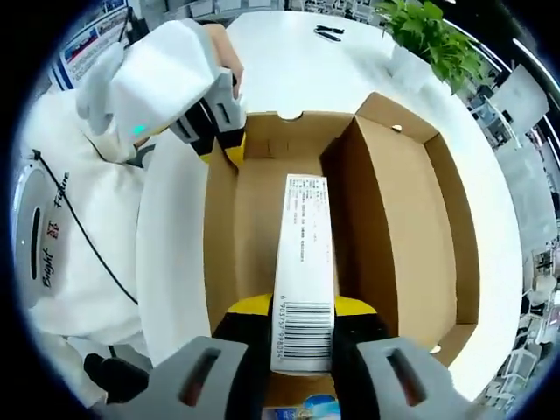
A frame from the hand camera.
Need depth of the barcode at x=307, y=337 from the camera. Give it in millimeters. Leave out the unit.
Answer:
67
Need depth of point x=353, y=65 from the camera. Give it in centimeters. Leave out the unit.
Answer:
40.8
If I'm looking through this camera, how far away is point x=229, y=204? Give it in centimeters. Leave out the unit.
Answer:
21.0
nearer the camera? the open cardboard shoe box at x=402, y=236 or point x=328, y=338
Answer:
point x=328, y=338
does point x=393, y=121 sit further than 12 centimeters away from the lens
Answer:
yes
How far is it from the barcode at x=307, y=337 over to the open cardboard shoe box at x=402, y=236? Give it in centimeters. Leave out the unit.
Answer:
13.0
